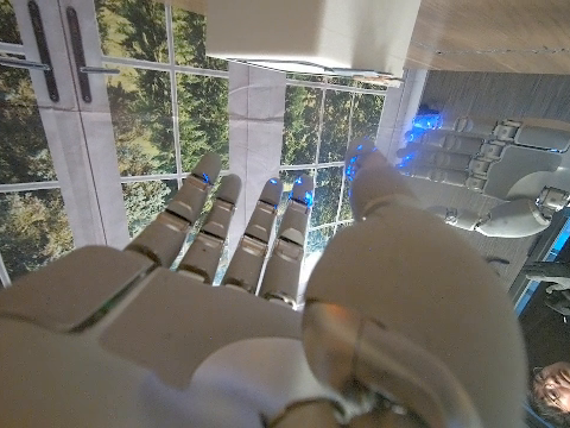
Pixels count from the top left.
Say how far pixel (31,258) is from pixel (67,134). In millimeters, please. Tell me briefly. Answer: As the crow flies, pixel (31,258) to pixel (67,134) is 235 mm.
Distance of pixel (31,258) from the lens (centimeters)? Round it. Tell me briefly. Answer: Pixel (31,258) lies at roughly 49 cm from the camera.
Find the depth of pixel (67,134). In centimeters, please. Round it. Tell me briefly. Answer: Pixel (67,134) lies at roughly 45 cm from the camera.
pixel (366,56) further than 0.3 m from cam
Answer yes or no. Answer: no
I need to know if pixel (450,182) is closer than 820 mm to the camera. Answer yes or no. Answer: yes
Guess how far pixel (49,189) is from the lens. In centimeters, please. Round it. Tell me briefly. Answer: In camera coordinates, pixel (49,189) has a depth of 47 cm.
